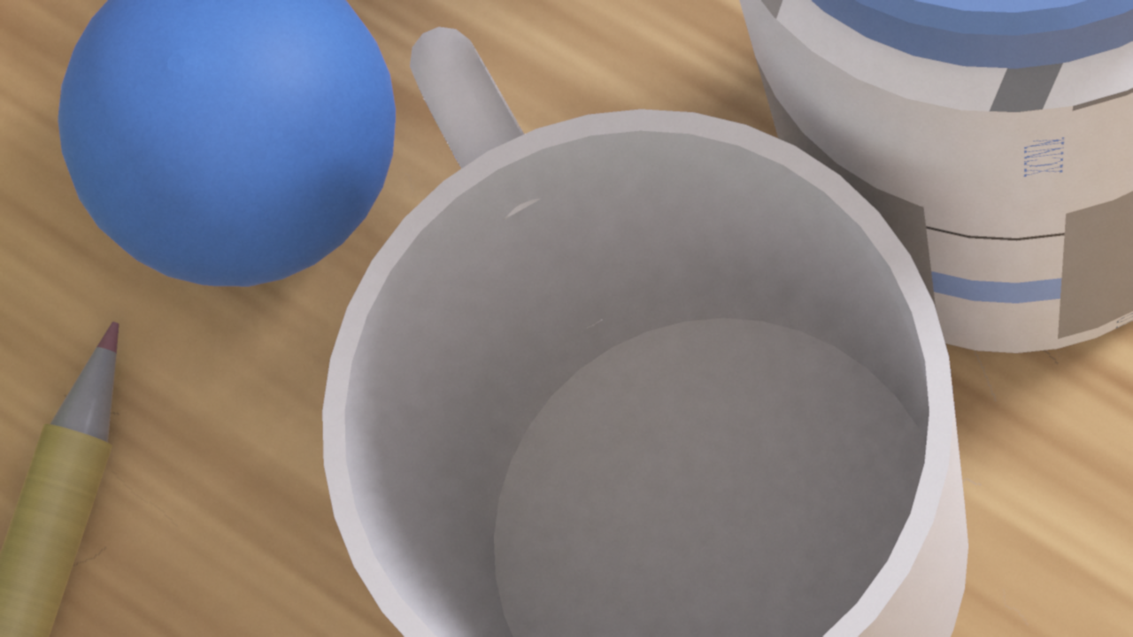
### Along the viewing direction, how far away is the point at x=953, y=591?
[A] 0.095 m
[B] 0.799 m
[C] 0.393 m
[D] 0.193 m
[C]

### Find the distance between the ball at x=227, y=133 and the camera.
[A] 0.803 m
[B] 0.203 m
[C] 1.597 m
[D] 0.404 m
[D]

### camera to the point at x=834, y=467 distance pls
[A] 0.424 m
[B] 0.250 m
[A]

